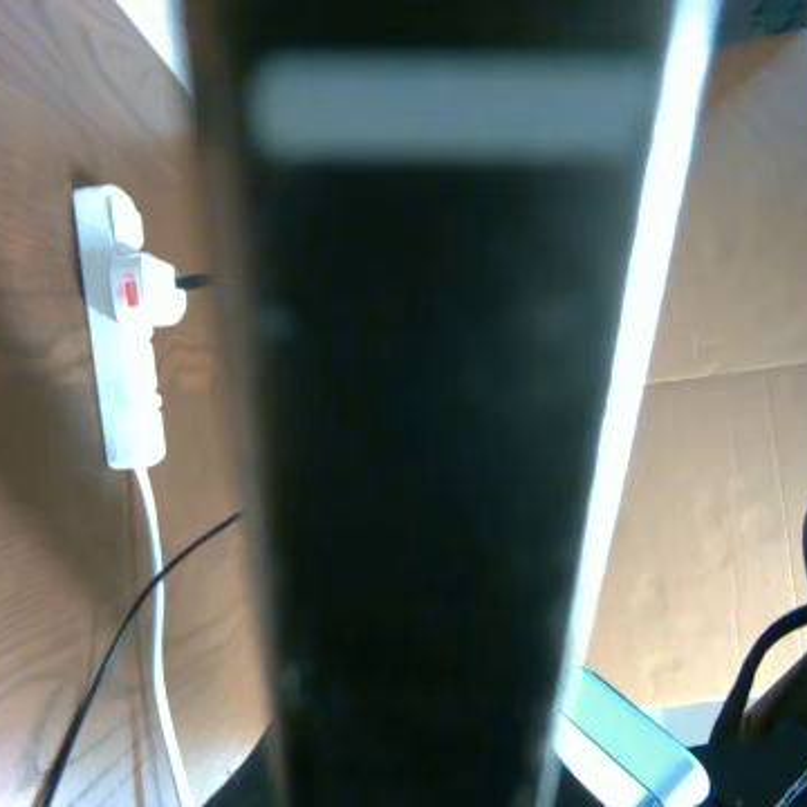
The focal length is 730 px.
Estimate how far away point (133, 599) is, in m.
0.545
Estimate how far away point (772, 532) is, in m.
0.917
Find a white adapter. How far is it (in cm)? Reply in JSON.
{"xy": [131, 292], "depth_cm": 50.6}
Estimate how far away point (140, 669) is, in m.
0.538
